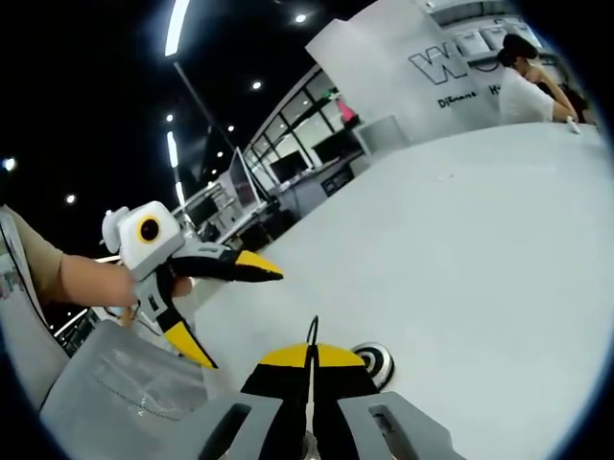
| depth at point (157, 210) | 6.5 inches |
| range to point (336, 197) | 28.1 inches |
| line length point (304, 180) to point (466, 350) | 84.6 inches |
